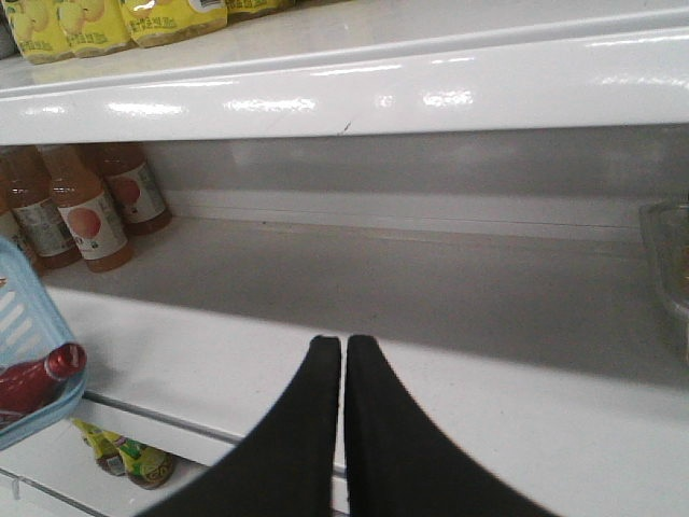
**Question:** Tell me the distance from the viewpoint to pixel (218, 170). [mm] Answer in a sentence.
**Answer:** Pixel (218, 170) sits about 780mm away.

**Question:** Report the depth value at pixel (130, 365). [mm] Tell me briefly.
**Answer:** Close to 568mm.

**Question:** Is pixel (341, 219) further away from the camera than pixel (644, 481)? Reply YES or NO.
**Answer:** YES

